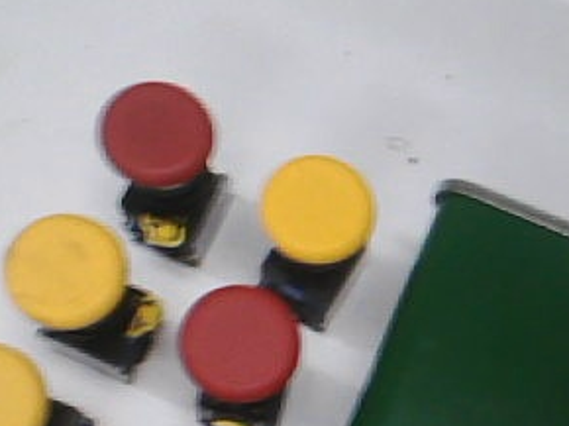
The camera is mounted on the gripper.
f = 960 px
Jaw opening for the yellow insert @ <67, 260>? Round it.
4 cm
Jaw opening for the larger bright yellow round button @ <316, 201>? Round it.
4 cm
